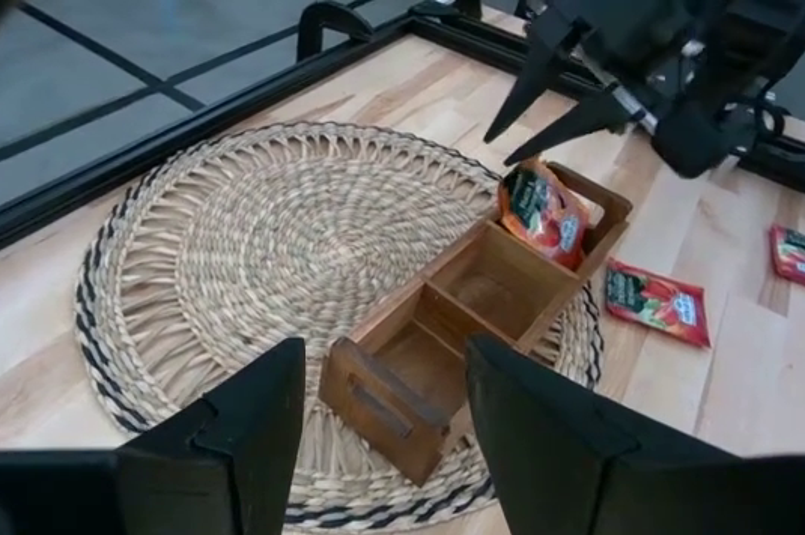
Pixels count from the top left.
Prompt: Picture-wise, is the red strawberry sachet seen at (653, 301) up or down from the orange tea sachet seen at (543, 211)?
Response: down

Prompt: which way should the orange tea sachet seen at (543, 211) move sideways to be horizontally centered in the image? one word please.
Response: left

